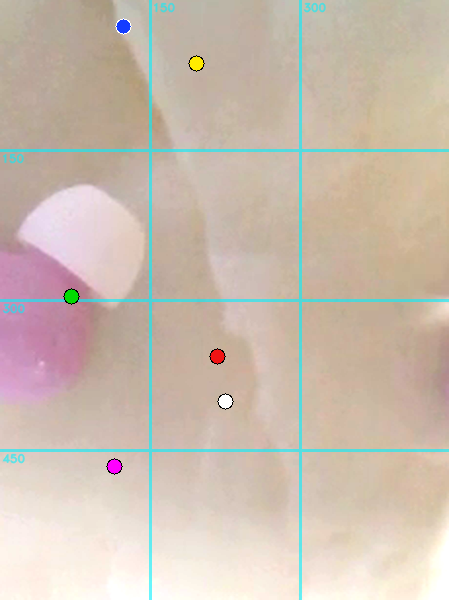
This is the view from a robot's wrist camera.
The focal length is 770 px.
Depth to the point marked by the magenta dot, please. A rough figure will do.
9 centimetres
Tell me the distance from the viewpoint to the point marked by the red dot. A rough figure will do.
9 centimetres
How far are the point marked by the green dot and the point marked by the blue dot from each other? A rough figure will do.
3 centimetres
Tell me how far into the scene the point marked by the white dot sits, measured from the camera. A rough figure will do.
9 centimetres
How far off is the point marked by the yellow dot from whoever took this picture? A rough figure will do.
8 centimetres
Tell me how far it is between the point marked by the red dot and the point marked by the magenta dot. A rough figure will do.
2 centimetres
